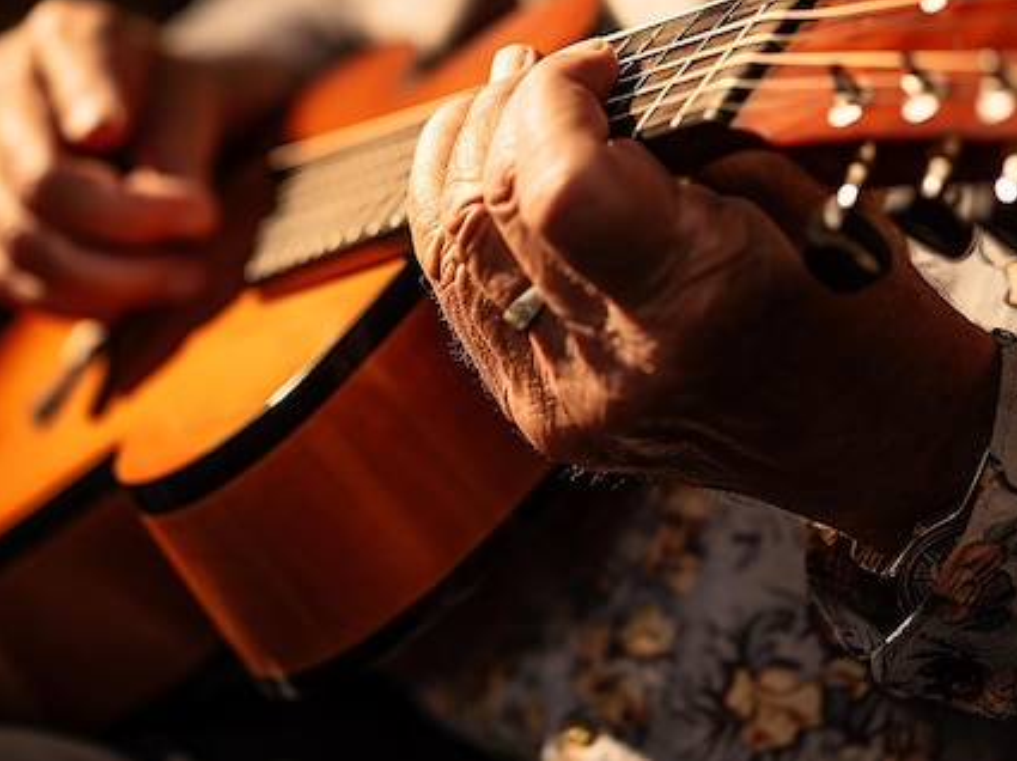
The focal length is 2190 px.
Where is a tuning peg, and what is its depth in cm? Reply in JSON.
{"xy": [845, 235], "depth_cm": 81.0}
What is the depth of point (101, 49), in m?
1.424
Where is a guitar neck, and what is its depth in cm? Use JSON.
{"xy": [829, 77], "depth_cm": 80.6}
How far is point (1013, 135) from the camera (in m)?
0.745
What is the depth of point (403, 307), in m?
1.042
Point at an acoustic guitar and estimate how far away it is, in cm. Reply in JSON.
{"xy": [367, 372], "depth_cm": 103.4}
